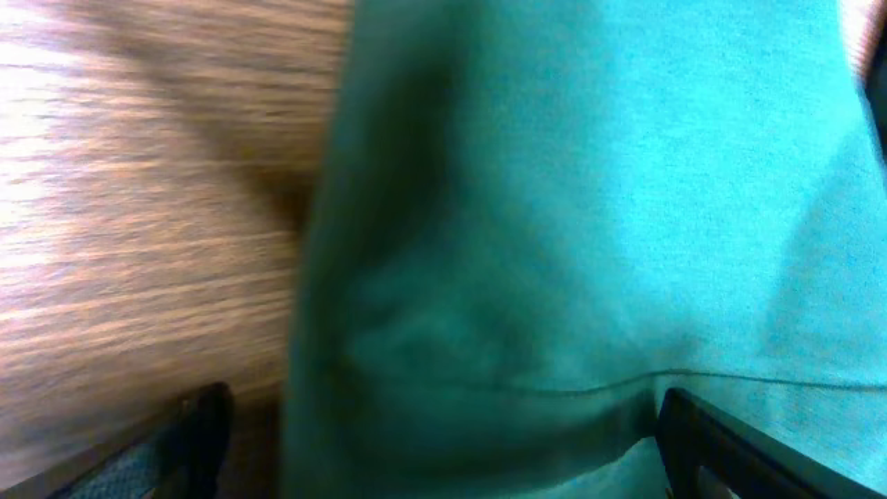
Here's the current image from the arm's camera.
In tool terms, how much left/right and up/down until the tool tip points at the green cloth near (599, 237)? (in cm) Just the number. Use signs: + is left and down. -4.7, -1.7
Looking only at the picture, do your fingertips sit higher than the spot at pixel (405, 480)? yes
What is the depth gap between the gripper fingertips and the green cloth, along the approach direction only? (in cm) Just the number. 5.1
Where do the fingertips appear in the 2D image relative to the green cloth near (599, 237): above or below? below
